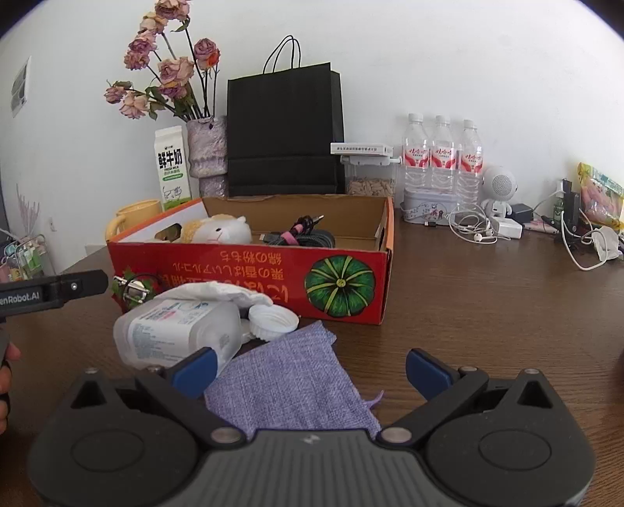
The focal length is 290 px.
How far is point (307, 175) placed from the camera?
576mm

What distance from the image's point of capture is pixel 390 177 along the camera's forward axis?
53.2 cm

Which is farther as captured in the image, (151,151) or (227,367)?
(151,151)

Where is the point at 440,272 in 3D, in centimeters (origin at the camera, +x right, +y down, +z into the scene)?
(16.2, -1.1, 34.1)

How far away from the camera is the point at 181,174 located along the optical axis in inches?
24.05

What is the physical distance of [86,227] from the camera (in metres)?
1.02

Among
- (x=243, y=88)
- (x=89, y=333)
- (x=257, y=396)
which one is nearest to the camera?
(x=257, y=396)

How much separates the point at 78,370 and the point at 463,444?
0.29 m

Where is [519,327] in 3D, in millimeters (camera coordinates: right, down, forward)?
(205, 45, 232)

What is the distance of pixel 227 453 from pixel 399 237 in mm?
456

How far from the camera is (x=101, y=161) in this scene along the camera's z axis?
2.748 ft

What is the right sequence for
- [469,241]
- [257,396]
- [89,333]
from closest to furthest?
1. [257,396]
2. [89,333]
3. [469,241]

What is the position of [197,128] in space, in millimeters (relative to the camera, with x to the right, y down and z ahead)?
(-271, -360, 574)

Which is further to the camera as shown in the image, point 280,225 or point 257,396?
point 280,225

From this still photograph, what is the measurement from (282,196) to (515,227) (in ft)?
1.45

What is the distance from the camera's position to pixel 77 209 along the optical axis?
0.99 m

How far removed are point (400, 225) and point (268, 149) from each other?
32.2 centimetres

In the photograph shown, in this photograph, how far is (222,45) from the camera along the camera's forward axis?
0.56m

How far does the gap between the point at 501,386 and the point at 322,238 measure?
24.9 cm

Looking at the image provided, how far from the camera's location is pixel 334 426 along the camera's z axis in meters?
0.14

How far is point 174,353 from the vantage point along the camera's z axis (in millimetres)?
167

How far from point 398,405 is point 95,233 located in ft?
4.46

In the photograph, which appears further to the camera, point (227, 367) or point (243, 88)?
point (243, 88)
